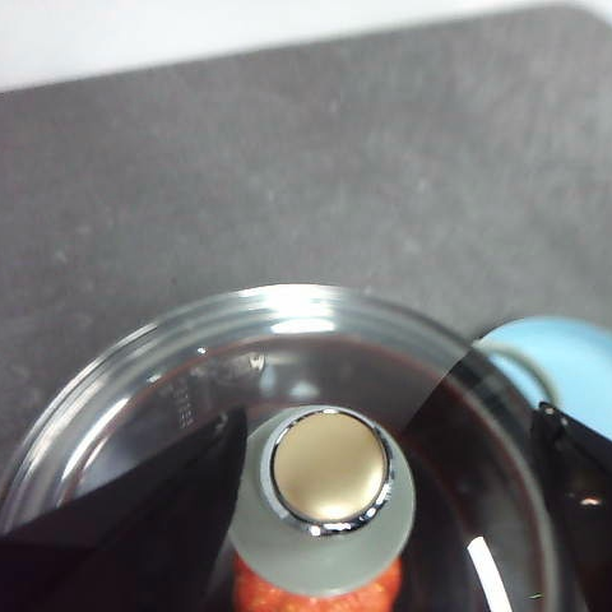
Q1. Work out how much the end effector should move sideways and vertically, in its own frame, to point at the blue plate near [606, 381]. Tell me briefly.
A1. Go 177 mm to the right and 153 mm down.

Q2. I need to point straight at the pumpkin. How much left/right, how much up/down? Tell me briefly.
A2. It needs 46 mm to the left and 91 mm down.

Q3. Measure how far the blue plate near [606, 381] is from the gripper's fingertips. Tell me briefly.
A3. Distance is 388 mm.

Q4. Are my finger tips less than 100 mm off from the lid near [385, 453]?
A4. Yes

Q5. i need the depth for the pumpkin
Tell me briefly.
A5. Depth: 200 mm.

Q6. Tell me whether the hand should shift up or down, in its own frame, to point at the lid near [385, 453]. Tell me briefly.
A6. The gripper should go down.

